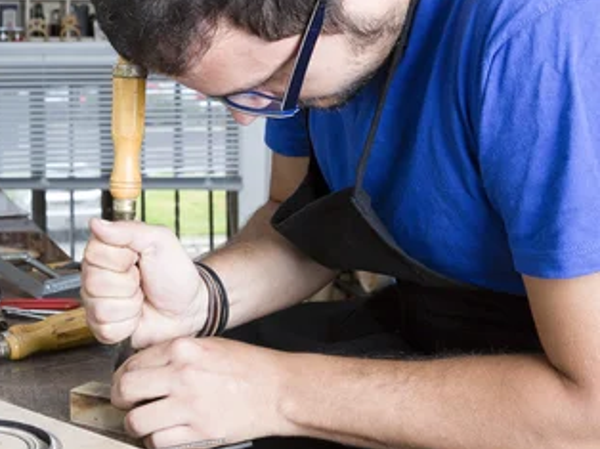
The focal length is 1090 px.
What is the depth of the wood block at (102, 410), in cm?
120.6
